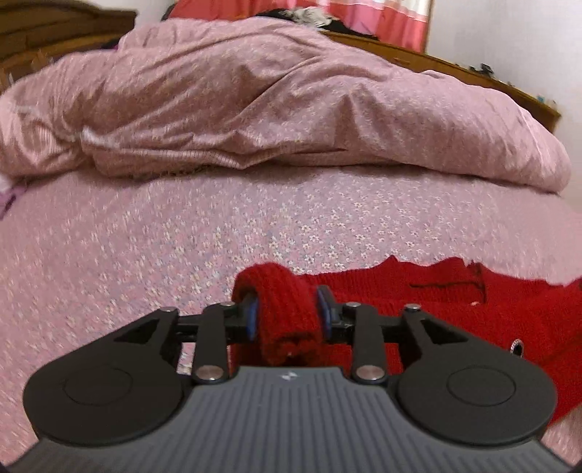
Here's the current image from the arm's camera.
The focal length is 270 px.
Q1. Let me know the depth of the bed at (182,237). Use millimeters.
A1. 324

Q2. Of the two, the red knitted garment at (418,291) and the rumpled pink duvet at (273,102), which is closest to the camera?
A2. red knitted garment

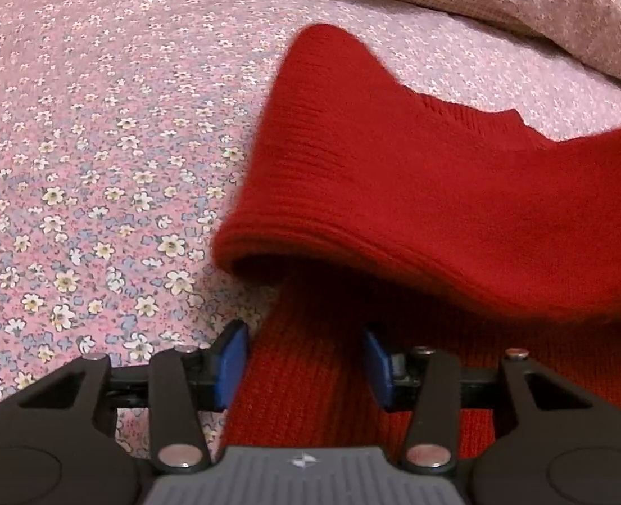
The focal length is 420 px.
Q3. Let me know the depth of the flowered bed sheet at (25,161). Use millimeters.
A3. 197

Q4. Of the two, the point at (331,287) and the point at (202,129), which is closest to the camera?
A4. point at (331,287)

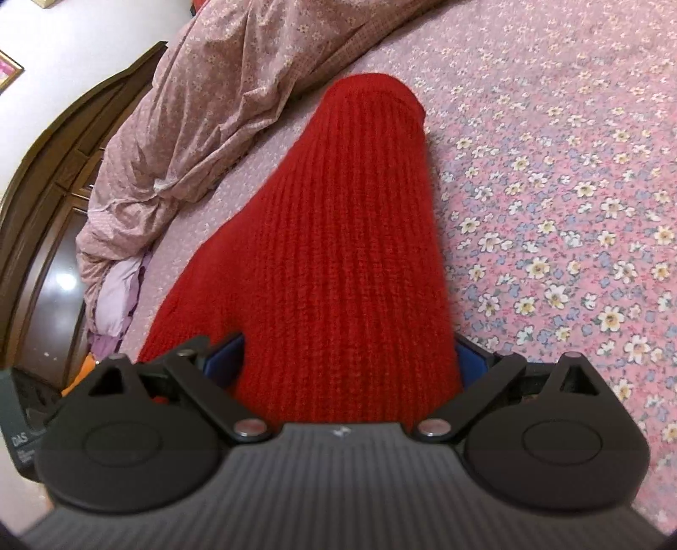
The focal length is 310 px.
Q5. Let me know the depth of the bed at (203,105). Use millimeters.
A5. 423

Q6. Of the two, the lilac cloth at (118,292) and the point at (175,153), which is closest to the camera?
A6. point at (175,153)

